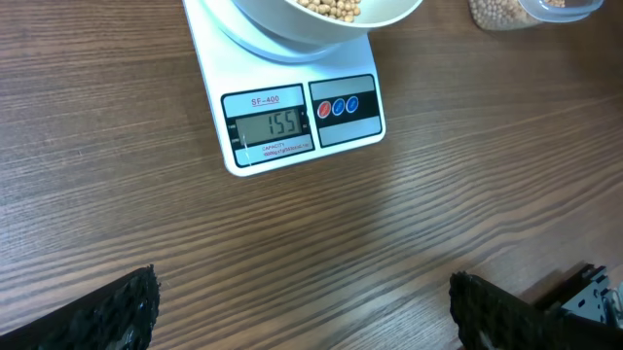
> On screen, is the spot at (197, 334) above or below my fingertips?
Below.
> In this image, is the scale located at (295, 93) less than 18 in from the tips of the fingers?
Yes.
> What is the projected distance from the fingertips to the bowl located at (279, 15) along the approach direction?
Approx. 13.6 cm.
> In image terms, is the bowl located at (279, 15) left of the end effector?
Yes.
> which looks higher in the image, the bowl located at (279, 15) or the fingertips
The bowl located at (279, 15).
